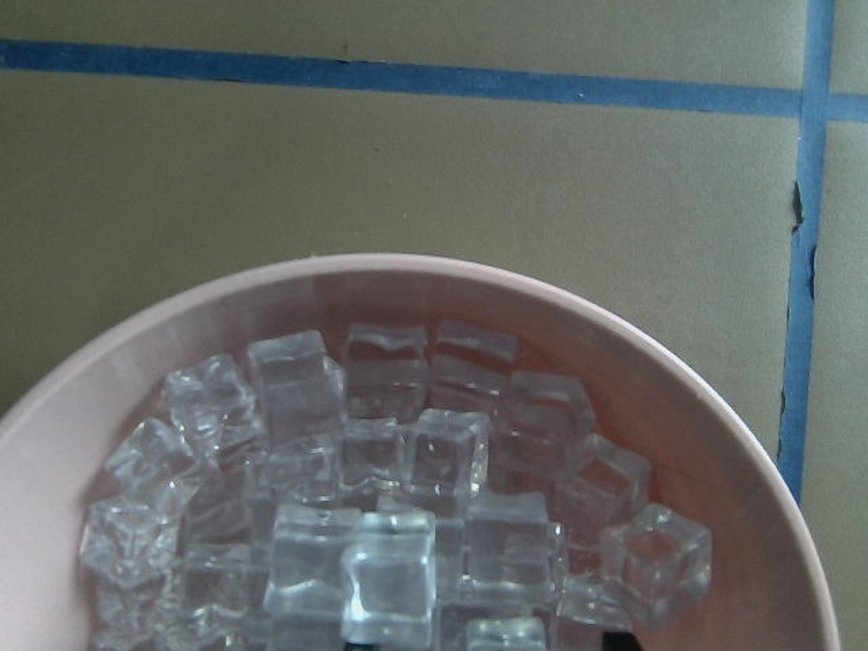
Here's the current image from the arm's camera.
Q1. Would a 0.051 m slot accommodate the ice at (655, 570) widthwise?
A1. yep

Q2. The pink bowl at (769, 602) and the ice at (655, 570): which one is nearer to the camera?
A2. the pink bowl

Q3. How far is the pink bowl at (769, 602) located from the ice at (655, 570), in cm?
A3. 3.0 cm

